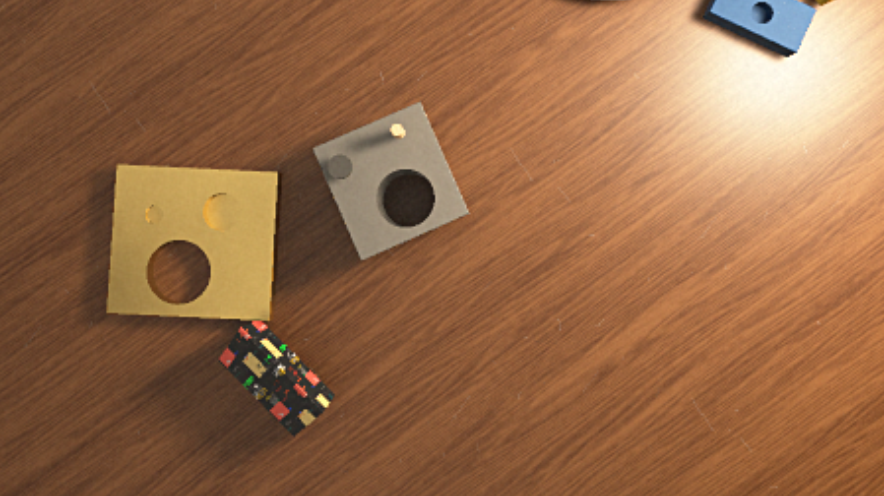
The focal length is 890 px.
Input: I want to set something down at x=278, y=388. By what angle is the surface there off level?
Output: About 55°.
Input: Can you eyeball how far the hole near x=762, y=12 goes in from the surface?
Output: About 1.4 centimetres.
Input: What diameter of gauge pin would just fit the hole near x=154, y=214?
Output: About 1.4 centimetres.
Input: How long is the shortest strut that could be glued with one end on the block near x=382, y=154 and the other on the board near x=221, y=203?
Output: About 3.7 centimetres.
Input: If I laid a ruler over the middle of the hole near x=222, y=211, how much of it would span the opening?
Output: About 3.0 centimetres.
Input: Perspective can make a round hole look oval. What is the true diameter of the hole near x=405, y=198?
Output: About 4.3 centimetres.
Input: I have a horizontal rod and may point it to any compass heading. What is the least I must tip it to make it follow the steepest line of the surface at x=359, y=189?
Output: About 0°.
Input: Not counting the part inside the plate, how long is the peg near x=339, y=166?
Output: About 0.9 centimetres.
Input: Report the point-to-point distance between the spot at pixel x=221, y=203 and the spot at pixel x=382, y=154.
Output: About 15.0 centimetres.
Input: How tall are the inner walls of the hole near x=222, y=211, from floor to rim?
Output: About 1.1 centimetres.
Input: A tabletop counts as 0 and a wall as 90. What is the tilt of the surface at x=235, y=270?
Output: About 0°.
